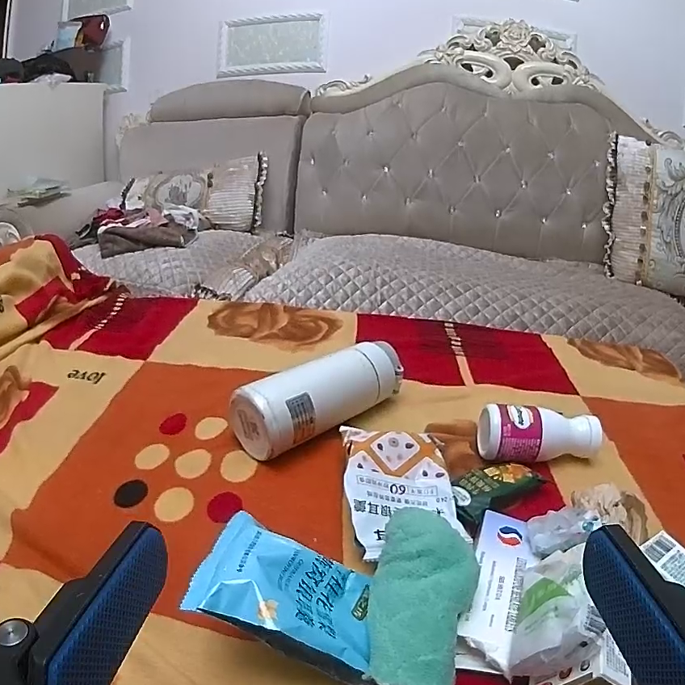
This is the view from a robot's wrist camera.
[request] The white flask at [276, 410] — how wide is it in reality? Give it in m.
[reply] 0.058 metres.
[request] Judging from the image, how far is the blanket at [60, 407] from the white flask at [276, 410]? Give it in m.
[reply] 0.265 metres.
[request] How far is the blue snack bag at [262, 582] from where the picture was taken? Give it in m.
[reply] 0.221 metres.
